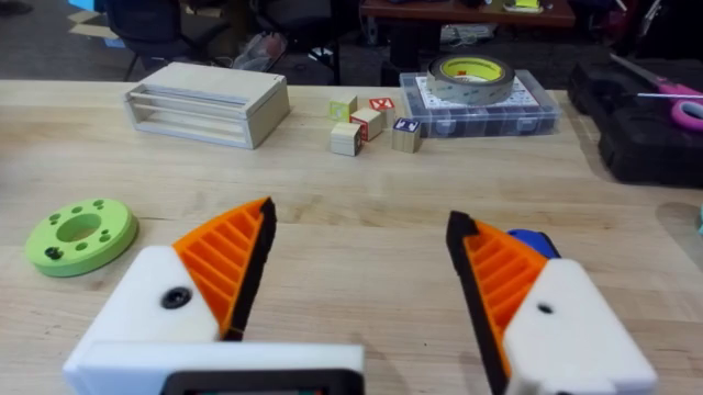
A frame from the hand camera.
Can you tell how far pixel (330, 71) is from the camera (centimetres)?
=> roughly 281.9cm
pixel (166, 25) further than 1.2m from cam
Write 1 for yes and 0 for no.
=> 1
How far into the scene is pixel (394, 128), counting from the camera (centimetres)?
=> roughly 48.4cm
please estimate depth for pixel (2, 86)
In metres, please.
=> roughly 0.662m
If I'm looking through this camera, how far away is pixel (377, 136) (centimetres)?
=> roughly 52.7cm
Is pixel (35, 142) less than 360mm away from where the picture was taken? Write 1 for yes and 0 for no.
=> 0
